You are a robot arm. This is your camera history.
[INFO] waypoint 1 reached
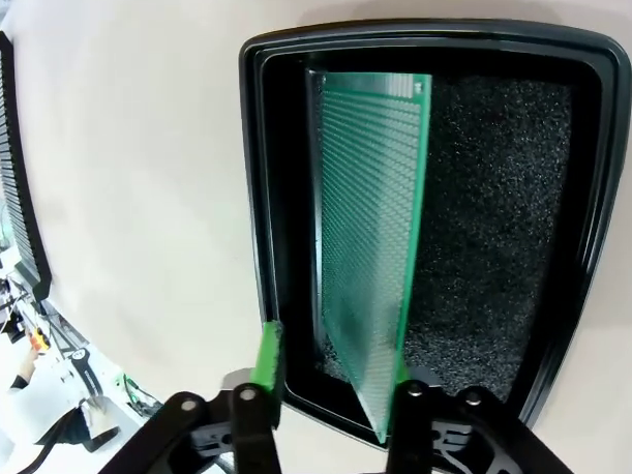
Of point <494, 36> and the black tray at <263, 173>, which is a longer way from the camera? The black tray at <263, 173>
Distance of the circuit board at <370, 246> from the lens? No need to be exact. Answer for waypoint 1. About 122 mm
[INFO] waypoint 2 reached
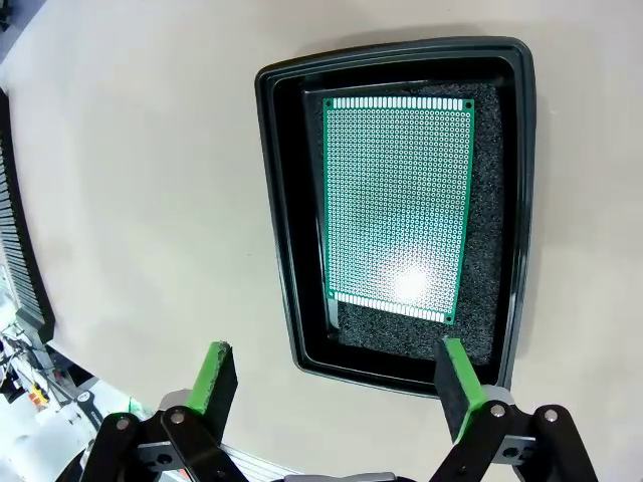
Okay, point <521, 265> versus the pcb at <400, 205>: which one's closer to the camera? Point <521, 265>
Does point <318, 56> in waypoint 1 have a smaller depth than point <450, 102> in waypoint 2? Yes
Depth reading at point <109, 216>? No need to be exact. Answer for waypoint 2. About 335 mm
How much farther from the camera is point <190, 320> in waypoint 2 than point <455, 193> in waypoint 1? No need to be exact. 191 mm
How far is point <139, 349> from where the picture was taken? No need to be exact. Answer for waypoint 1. About 393 mm
